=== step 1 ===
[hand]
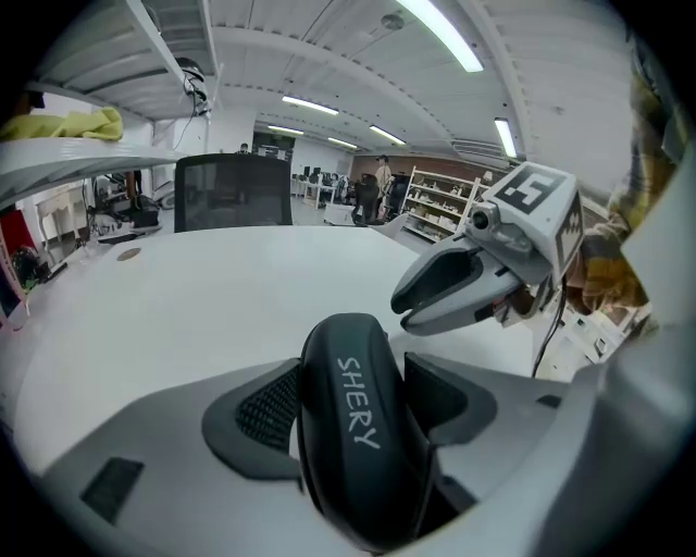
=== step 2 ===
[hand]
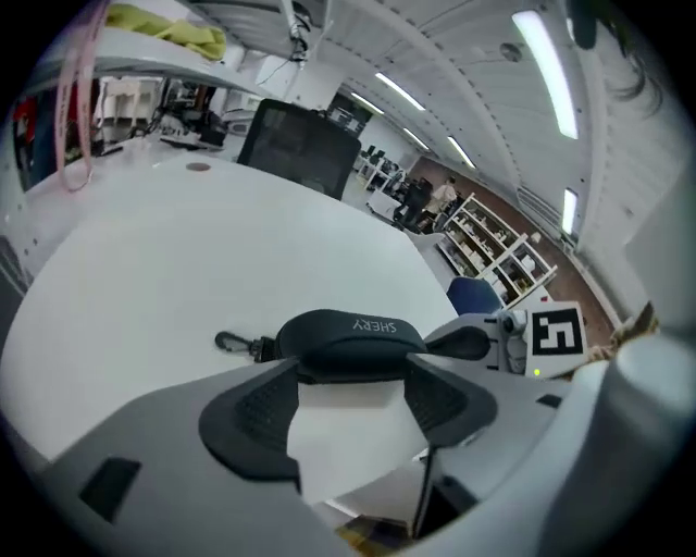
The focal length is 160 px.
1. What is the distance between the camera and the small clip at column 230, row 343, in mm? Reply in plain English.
The picture puts the small clip at column 230, row 343 at a depth of 126 mm.
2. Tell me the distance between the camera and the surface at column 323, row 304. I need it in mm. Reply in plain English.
In this image, the depth of the surface at column 323, row 304 is roughly 216 mm.
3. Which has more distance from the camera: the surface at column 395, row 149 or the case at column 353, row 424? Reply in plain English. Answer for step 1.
Out of the case at column 353, row 424 and the surface at column 395, row 149, the one further from the camera is the surface at column 395, row 149.
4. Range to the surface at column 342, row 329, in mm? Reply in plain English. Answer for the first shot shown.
The surface at column 342, row 329 sits 118 mm from the camera.
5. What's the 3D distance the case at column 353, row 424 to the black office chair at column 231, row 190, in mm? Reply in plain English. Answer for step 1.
The 3D distance between the case at column 353, row 424 and the black office chair at column 231, row 190 comes to 785 mm.
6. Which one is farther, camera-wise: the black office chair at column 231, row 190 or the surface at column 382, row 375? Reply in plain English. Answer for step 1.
Between the black office chair at column 231, row 190 and the surface at column 382, row 375, the more distant from the lens is the black office chair at column 231, row 190.
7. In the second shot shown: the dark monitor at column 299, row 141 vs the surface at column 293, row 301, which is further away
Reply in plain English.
Between the dark monitor at column 299, row 141 and the surface at column 293, row 301, the greater distance from the camera belongs to the dark monitor at column 299, row 141.
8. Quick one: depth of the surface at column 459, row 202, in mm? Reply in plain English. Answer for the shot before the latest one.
The camera depth at the surface at column 459, row 202 is 3479 mm.
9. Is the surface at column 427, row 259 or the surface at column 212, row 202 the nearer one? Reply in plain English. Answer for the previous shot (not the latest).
Of the surface at column 427, row 259 and the surface at column 212, row 202, the lower depth value goes to the surface at column 427, row 259.
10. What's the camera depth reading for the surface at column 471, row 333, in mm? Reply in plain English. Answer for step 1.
The distance between the lens and the surface at column 471, row 333 is 220 mm.
